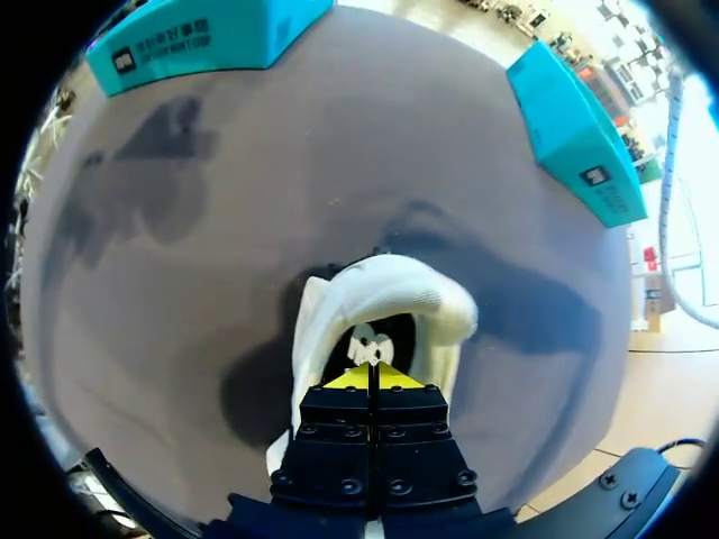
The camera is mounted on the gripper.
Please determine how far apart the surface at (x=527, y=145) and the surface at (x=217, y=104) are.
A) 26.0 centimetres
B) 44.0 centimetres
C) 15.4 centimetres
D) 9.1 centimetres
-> B) 44.0 centimetres
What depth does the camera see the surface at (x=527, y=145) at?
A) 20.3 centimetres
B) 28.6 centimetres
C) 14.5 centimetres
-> B) 28.6 centimetres
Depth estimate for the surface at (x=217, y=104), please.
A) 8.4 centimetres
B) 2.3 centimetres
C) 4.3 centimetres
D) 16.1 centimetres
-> D) 16.1 centimetres
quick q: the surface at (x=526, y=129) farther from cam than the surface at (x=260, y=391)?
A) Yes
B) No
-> A) Yes
